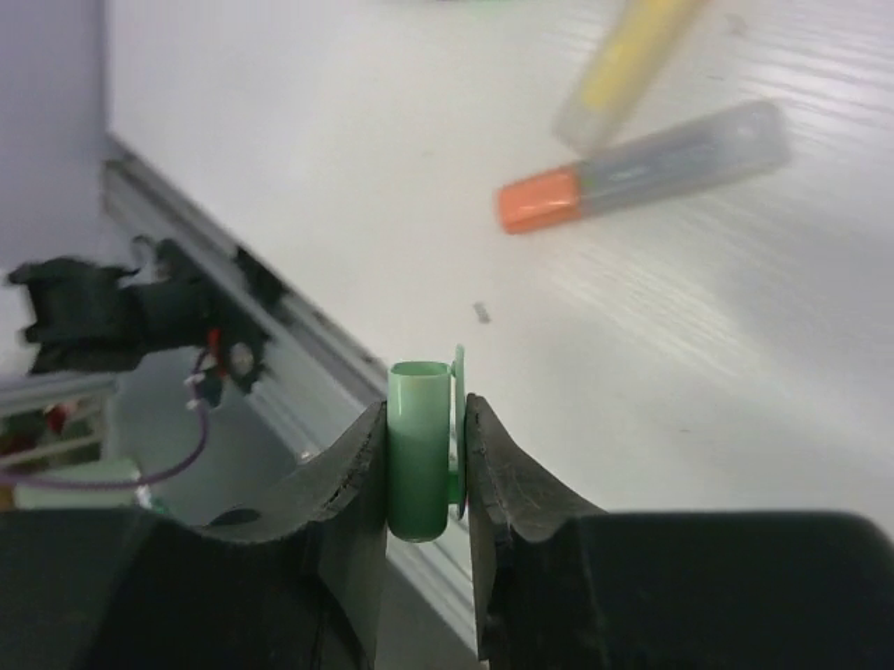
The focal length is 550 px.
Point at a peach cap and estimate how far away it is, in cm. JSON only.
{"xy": [541, 201], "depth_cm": 23.9}
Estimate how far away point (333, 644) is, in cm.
7.6
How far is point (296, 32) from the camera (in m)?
0.36
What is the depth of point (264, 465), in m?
0.50
